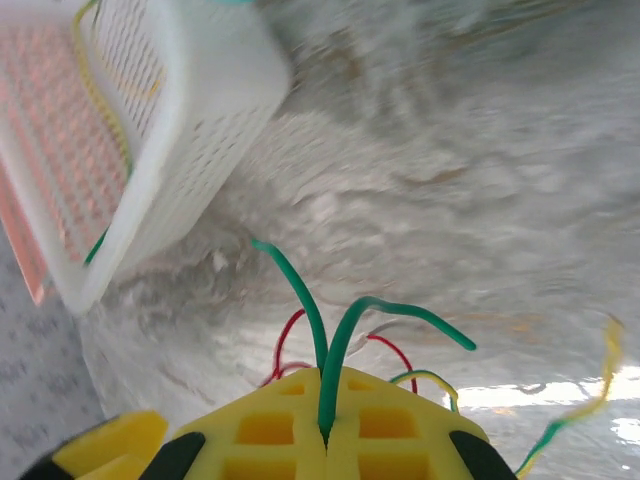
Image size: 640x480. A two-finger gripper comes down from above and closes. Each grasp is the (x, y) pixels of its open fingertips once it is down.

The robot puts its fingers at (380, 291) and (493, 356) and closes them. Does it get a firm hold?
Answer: Yes

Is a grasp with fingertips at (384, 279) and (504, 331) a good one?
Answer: No

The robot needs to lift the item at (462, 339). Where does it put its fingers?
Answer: [[366, 301], [512, 345]]

